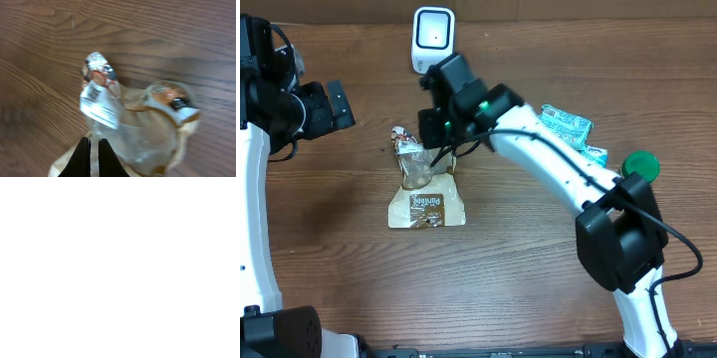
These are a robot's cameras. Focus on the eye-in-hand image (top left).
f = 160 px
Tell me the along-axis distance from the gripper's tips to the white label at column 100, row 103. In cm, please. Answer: It's 6.9 cm.
